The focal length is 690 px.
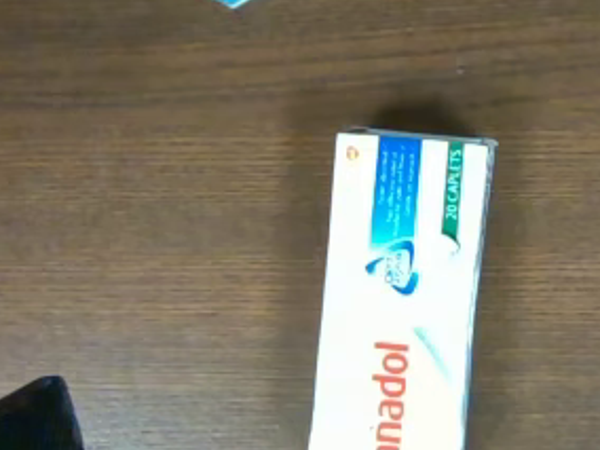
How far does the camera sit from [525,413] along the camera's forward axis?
0.24 metres

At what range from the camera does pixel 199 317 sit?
10.57 inches

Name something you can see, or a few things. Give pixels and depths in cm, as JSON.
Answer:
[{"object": "white-and-blue Panadol box", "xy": [402, 322], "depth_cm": 22.2}]

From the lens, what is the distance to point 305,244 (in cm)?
25.9

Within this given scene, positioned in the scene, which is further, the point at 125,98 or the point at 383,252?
the point at 125,98

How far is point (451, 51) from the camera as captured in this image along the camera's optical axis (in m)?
0.24

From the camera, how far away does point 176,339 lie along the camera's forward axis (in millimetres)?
271

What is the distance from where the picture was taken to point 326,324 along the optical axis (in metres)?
0.23

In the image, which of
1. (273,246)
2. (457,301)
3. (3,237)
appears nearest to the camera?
(457,301)

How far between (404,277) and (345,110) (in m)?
0.07

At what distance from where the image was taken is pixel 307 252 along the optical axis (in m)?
0.26

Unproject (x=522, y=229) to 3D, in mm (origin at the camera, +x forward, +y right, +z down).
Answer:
(241, 81, 2)

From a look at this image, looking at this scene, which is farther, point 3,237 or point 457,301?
point 3,237

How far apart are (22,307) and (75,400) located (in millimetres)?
40

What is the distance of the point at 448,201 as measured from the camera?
218 millimetres

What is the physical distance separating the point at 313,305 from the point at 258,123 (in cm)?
7.0

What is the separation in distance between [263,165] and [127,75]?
0.06 m

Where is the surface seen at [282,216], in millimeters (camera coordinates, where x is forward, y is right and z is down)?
(260, -6, -3)
